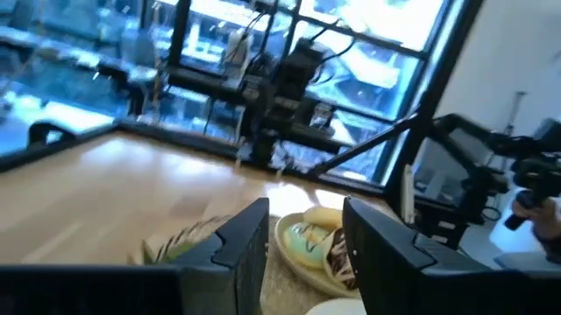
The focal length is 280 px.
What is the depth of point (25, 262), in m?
0.279
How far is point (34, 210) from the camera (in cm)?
35.3
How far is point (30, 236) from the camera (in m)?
0.311
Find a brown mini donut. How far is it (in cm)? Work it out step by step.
Pixel: (337, 267)
Edge pixels: (329, 235), (343, 286)
Apparent size = sqrt((343 - 329)^2 + (286 - 235)^2) = 53 px
Real size: about 6.7 cm
Depth = focal length * real size / apparent size = 280 * 6.7 / 53 = 35.4 cm
